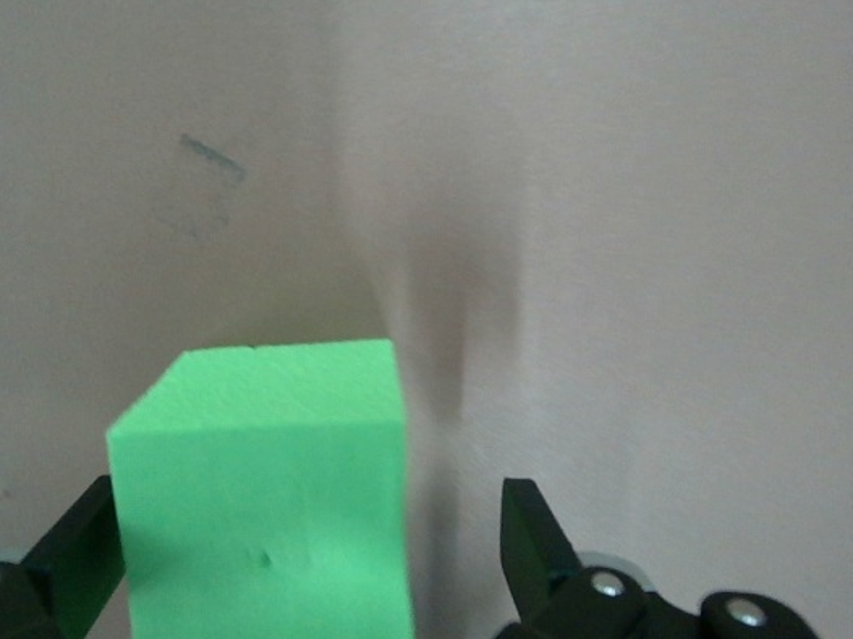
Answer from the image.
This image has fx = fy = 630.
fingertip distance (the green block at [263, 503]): 0.045 m.
